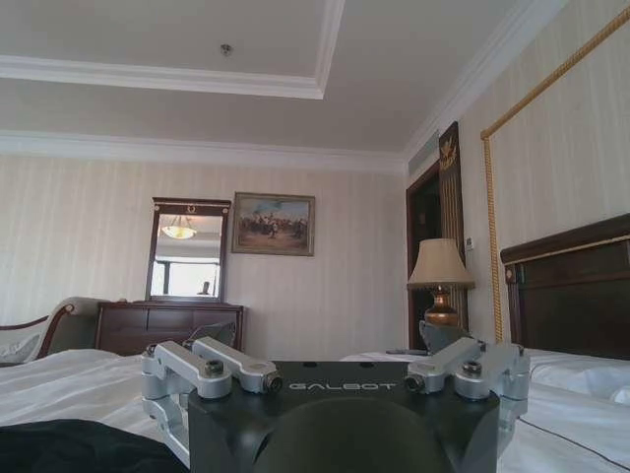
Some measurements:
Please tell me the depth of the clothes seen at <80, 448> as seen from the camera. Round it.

0.5 metres.

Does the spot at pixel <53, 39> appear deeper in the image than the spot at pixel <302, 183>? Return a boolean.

False

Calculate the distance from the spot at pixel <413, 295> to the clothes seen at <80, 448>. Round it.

3.4 metres.

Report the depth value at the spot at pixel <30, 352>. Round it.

2.8 metres.

